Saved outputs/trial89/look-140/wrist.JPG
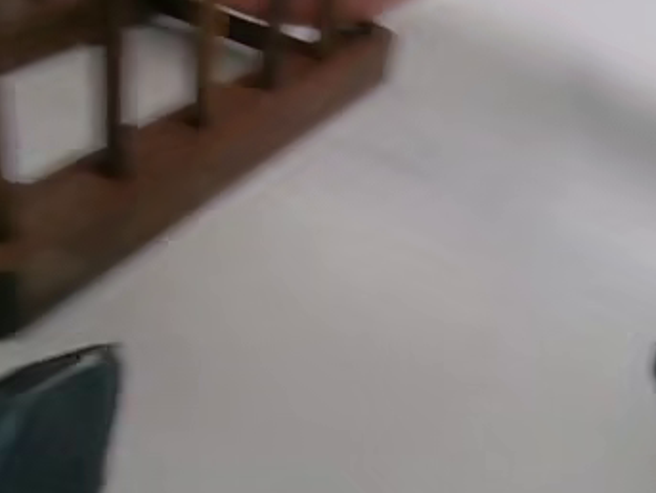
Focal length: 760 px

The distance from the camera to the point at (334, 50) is 28.3 cm.
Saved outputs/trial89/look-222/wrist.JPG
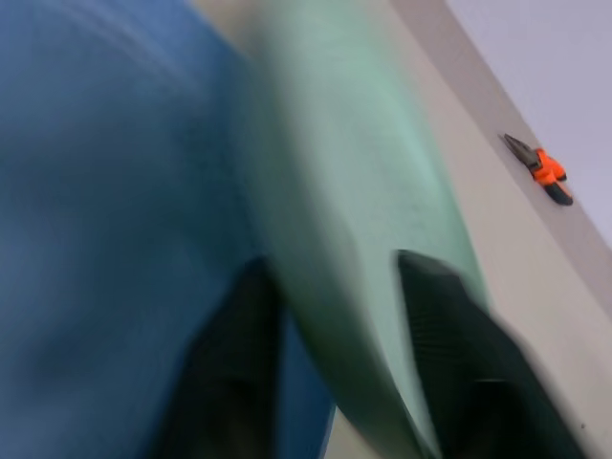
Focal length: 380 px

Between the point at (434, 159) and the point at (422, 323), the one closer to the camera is the point at (422, 323).
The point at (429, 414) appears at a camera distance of 6.9 cm.
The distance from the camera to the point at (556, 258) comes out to 40.4 cm.
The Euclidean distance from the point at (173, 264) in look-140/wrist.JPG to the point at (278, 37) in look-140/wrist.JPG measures 8.4 cm.
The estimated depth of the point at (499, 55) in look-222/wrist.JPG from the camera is 50.3 cm.
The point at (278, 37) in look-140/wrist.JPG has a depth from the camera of 24.3 cm.
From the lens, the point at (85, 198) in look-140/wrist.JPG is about 18.4 cm away.
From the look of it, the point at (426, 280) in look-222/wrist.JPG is 8.2 cm from the camera.
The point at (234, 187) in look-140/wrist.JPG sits 24.2 cm from the camera.
